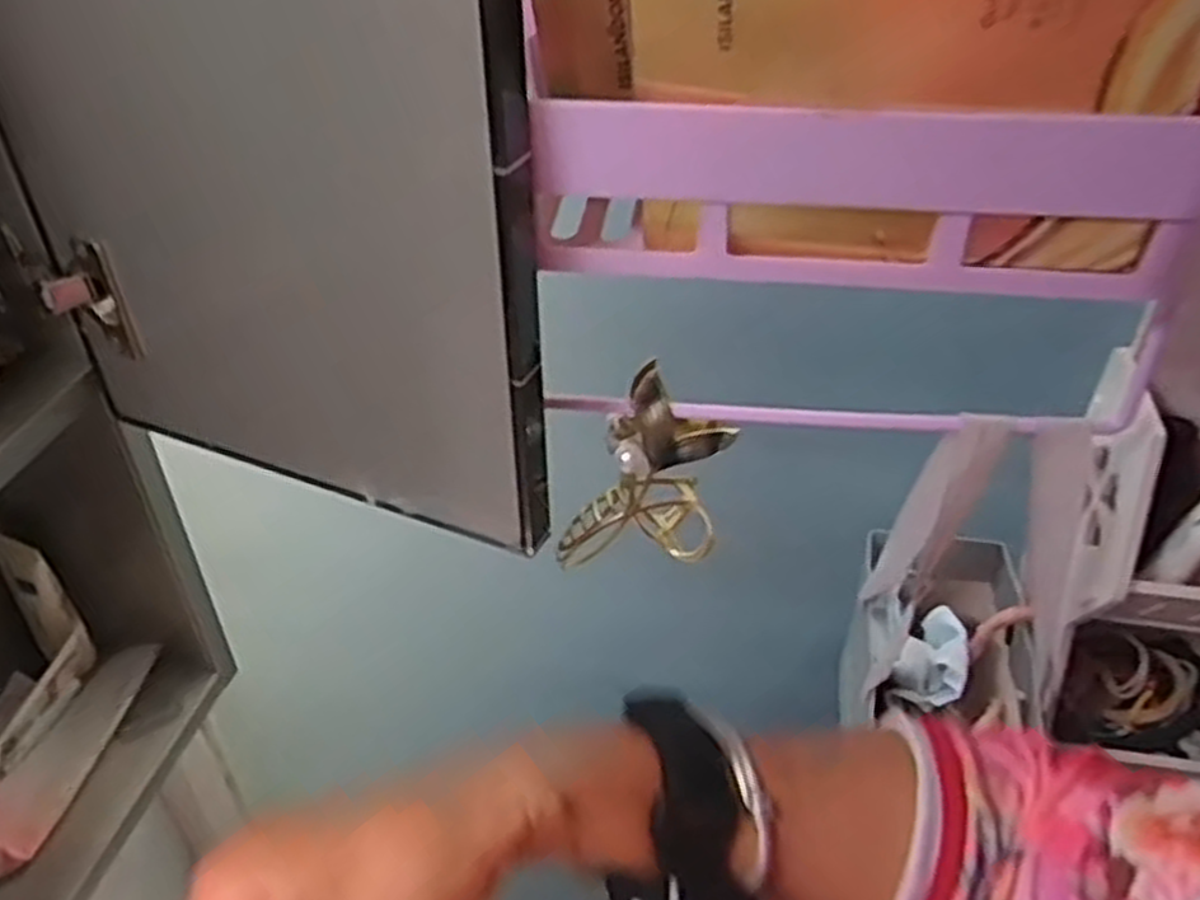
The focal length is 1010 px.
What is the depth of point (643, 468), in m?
0.440
